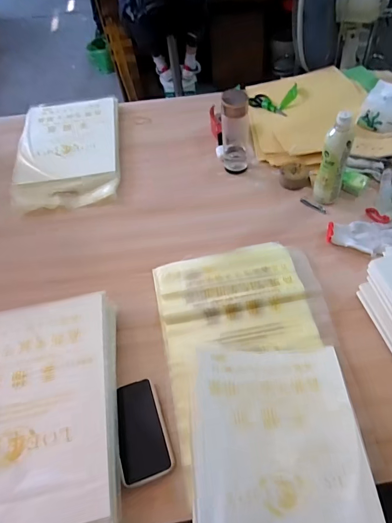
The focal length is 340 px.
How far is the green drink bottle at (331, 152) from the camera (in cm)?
78.7
